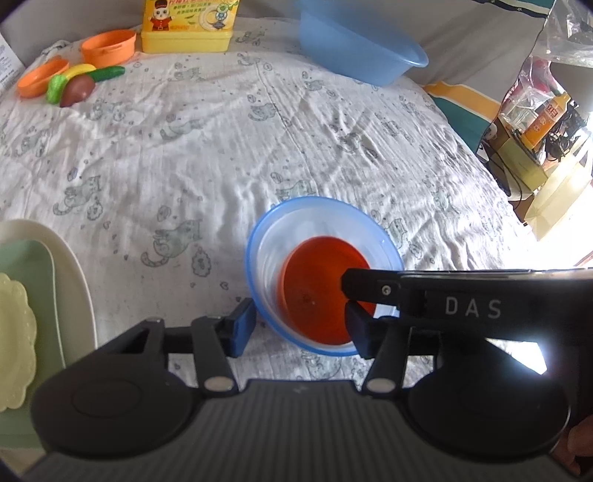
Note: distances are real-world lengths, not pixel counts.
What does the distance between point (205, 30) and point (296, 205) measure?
1.161ft

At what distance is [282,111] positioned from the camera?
30.7 cm

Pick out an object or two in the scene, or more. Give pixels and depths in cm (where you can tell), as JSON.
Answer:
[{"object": "green plate", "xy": [33, 282]}, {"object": "cream plate", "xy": [63, 274], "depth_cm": 12.3}, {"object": "blue-rimmed bowl", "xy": [267, 261], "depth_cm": 14.7}, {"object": "cat-print cloth", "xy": [208, 148], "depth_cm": 23.8}, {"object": "orange bowl", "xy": [319, 293], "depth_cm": 15.6}, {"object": "pale yellow scalloped plate", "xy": [13, 334]}]

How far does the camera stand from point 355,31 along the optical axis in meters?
0.48

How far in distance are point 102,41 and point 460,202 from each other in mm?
598

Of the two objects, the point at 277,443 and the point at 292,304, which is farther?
the point at 292,304

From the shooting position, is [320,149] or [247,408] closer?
[247,408]

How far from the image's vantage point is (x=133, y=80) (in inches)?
10.43

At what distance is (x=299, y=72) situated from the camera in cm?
37.3

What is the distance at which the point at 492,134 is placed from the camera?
61.3 cm

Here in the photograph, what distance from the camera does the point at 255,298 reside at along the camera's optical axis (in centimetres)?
13.2

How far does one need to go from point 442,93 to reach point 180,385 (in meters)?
0.75

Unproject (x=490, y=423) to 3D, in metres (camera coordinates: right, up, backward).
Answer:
(0.042, -0.040, -0.039)

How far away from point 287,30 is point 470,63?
1.526 feet

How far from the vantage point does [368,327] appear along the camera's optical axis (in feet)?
0.33

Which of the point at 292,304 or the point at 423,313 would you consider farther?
the point at 292,304

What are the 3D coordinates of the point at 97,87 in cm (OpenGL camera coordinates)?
(-25.9, 19.3, -24.2)

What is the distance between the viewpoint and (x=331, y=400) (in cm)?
5.6
